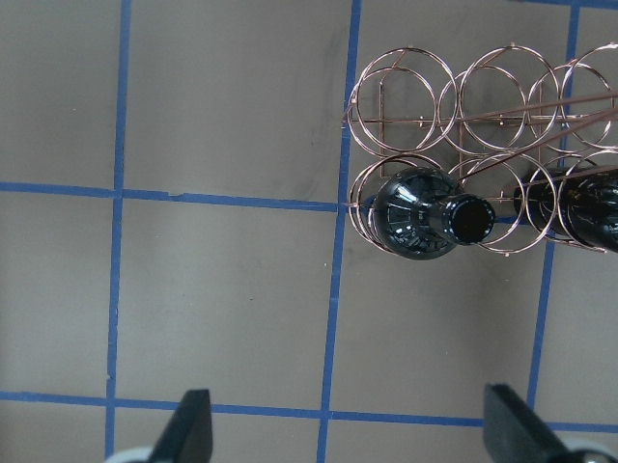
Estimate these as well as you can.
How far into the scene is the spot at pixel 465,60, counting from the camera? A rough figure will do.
0.48 m.

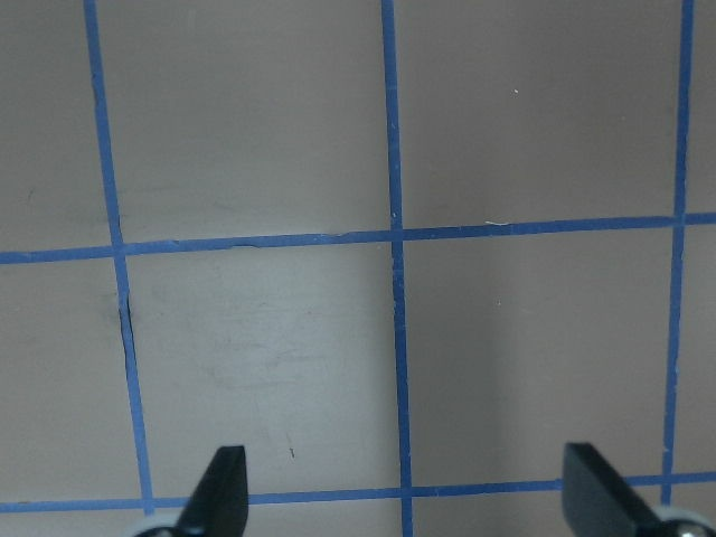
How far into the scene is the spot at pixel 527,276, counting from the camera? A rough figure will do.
0.45 m.

